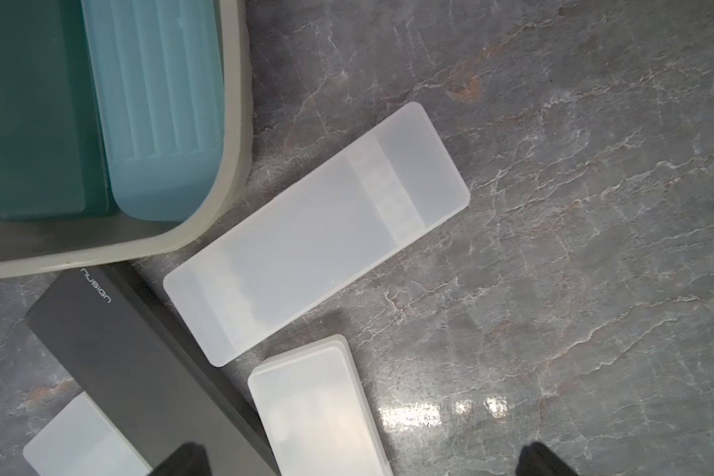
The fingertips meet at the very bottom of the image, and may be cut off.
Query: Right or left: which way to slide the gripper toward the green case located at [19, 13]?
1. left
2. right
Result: 1.
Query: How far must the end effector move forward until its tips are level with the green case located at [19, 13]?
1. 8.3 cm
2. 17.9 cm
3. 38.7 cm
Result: 2.
